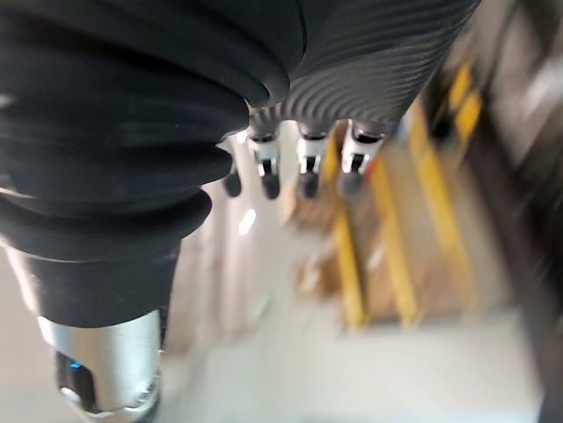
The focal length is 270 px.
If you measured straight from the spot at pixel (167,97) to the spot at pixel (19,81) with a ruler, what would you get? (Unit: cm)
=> 3 centimeters
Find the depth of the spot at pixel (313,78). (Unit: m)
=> 0.13 meters
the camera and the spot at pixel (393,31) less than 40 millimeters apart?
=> no
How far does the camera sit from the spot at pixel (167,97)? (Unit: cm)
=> 6 centimeters
